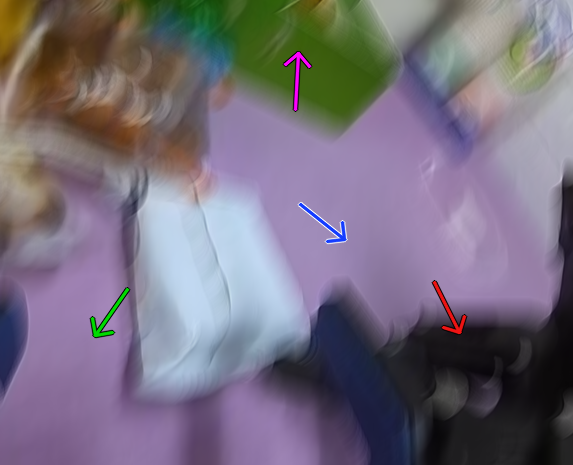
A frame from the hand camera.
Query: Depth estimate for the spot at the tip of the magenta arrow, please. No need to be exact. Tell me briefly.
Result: Roughly 30 centimeters.
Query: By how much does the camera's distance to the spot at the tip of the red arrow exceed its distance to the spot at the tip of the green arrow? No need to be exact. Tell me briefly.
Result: Estimated 5 centimeters.
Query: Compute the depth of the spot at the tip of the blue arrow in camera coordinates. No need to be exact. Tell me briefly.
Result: The spot at the tip of the blue arrow sits about 29 centimeters away.
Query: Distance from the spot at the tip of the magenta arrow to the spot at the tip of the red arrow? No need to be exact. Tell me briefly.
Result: Roughly 20 centimeters.
